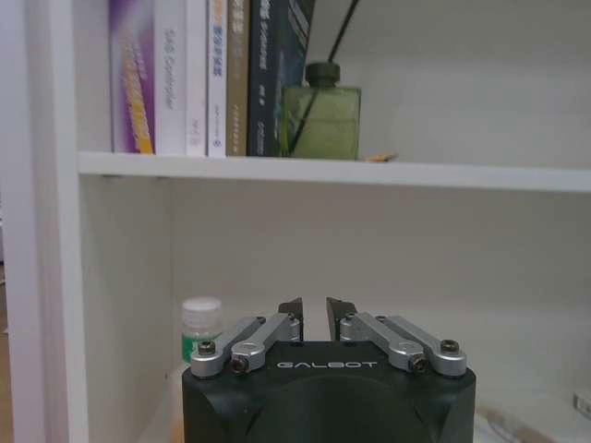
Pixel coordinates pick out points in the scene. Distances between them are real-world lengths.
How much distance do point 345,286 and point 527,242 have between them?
0.29m

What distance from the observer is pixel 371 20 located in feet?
1.72

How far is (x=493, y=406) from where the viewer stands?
55.2cm

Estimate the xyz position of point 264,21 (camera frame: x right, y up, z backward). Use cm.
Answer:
(-3.1, 19.7, -34.6)

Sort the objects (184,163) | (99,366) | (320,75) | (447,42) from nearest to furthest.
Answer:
(184,163), (99,366), (320,75), (447,42)

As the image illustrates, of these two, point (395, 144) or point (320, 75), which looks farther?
point (395, 144)

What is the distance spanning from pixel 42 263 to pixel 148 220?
0.807 feet

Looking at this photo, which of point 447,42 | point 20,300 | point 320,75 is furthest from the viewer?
point 20,300

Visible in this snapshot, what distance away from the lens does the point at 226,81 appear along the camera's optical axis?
0.35 m

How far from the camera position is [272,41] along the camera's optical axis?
0.35 meters

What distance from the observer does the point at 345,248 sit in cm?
56.5

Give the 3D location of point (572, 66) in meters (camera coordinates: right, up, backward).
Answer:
(0.410, 0.238, -0.536)

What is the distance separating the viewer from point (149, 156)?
307mm

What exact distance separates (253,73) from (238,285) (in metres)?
0.33

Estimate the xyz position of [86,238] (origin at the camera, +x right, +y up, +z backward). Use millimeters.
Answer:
(-190, -11, -326)

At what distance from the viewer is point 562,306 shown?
0.58m

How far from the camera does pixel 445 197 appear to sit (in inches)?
21.92

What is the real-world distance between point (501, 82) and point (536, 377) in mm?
475

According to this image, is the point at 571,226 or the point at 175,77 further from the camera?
the point at 571,226

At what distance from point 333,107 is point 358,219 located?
7.83 inches

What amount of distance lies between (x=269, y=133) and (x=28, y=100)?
421mm

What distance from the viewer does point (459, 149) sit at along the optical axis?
0.55 meters
